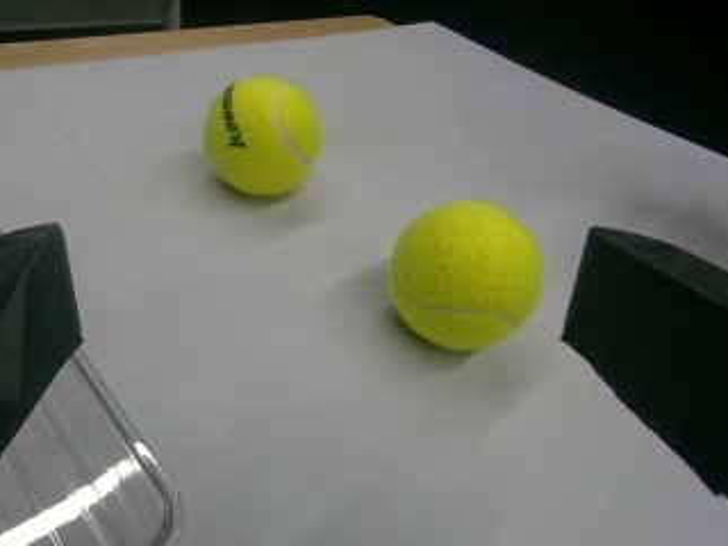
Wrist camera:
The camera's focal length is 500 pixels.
Grasp planning: width of the tennis ball near [467, 260], in m? Number only.
Answer:
0.062
Camera distance of the tennis ball near [467, 260], in m? Number only.
Answer:
0.199
